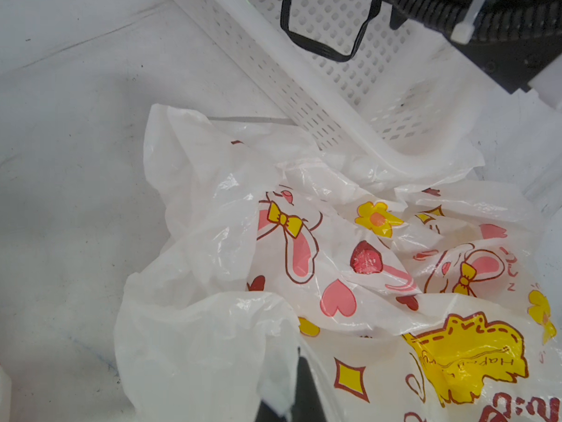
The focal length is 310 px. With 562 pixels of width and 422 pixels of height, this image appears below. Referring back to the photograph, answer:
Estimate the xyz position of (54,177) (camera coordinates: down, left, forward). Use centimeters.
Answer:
(-2.1, 15.1, 20.8)

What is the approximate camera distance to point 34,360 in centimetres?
19.8

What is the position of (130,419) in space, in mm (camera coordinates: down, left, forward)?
(128, 98, 213)

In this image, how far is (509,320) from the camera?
220 mm

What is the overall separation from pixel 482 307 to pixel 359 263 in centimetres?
8.7

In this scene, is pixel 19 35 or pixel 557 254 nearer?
pixel 19 35

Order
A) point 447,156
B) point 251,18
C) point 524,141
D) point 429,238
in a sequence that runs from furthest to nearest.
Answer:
point 524,141, point 429,238, point 447,156, point 251,18

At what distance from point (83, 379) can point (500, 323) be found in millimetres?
278

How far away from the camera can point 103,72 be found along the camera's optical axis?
8.77 inches

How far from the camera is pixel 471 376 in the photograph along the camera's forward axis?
0.704 feet

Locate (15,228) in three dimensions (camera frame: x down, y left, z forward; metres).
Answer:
(0.010, 0.168, 0.199)

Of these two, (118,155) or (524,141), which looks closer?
(118,155)

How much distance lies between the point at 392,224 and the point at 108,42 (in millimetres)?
259

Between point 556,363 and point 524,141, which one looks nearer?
point 556,363

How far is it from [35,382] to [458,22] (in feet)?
0.953

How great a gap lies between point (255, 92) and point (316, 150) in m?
0.070

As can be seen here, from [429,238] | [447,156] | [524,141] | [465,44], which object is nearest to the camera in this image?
[465,44]

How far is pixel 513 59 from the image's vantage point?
0.133m

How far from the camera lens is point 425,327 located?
0.237 meters

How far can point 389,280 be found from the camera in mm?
241

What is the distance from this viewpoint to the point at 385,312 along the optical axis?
0.236 m

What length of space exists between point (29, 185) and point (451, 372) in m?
0.306

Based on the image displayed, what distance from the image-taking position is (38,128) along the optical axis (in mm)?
207
